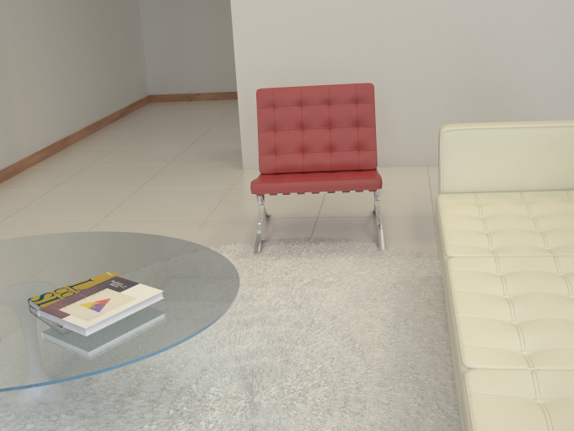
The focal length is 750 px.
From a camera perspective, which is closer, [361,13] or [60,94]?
[361,13]

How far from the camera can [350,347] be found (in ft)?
9.88

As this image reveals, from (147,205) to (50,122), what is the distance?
219 centimetres

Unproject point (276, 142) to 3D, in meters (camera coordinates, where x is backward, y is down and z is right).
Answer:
(-4.36, -0.43, -0.06)

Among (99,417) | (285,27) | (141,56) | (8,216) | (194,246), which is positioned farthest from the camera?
(141,56)

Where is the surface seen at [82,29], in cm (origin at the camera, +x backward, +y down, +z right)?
(-736, -187, -206)

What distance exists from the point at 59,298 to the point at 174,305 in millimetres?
409

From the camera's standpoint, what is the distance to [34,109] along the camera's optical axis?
6421mm

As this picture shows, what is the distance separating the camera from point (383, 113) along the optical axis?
552 cm

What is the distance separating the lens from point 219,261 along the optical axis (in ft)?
9.49

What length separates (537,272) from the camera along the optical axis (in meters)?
2.53

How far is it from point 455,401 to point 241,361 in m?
0.83

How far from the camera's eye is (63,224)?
4.75 m

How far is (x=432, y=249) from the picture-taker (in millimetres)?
3996

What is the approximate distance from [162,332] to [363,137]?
7.58ft

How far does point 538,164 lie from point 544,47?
219cm

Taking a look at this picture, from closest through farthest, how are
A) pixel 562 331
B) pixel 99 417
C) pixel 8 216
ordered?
pixel 562 331 → pixel 99 417 → pixel 8 216

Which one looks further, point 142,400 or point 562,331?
point 142,400

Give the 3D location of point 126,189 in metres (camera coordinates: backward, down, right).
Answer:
(-5.48, -0.19, -1.18)

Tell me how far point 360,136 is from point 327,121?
0.21m

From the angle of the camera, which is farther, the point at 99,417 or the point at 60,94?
the point at 60,94

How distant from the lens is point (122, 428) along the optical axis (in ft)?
8.43

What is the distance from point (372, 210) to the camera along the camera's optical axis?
459 centimetres
